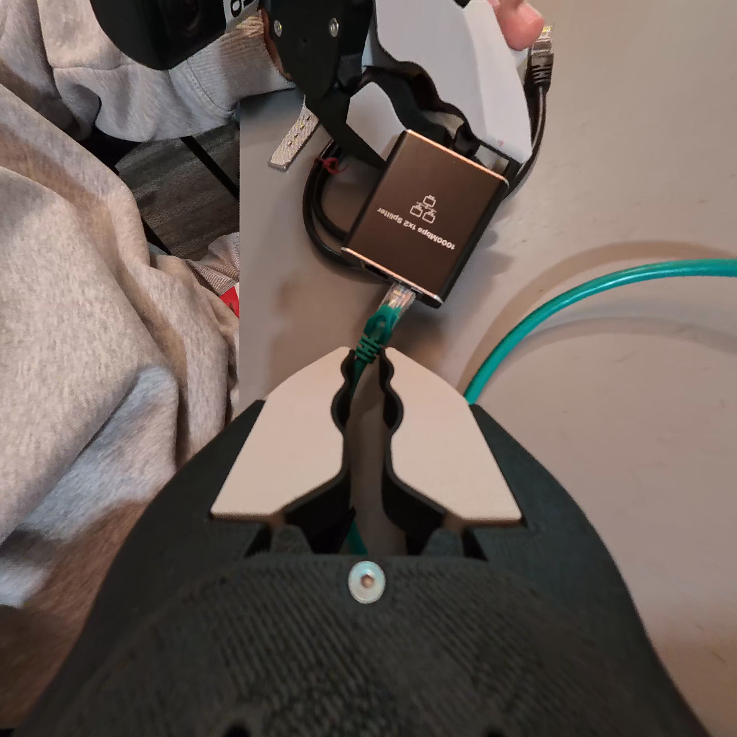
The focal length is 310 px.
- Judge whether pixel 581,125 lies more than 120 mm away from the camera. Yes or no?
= Yes.
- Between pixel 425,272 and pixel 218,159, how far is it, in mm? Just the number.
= 1714
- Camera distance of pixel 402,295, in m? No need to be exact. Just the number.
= 0.14
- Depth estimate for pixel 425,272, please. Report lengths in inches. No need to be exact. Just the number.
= 5
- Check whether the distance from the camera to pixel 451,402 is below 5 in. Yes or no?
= Yes.
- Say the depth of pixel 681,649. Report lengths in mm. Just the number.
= 101
